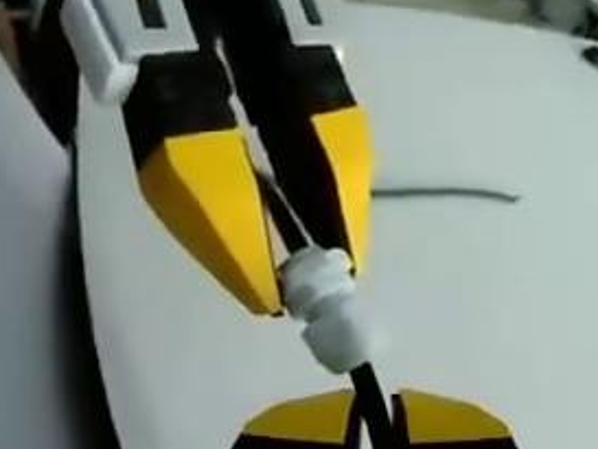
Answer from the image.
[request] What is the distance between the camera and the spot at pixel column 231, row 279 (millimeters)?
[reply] About 116mm
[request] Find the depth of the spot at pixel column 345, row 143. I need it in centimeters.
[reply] About 13.3cm
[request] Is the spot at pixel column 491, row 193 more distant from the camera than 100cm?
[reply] Nope
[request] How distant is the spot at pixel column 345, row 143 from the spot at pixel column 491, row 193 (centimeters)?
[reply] About 35.3cm
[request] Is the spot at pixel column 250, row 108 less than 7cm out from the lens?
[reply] Nope
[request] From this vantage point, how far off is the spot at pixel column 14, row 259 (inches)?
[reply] About 10.1in
